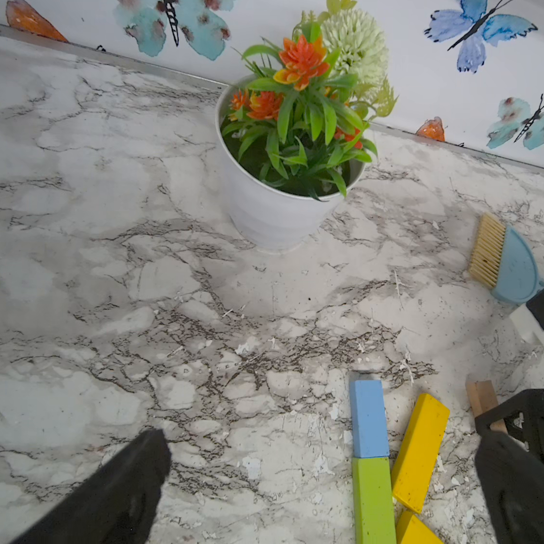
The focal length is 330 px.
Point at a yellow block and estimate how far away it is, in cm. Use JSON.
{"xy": [414, 466], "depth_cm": 29.0}
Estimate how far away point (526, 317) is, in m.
0.29
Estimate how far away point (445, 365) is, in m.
0.36
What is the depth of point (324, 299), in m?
0.34
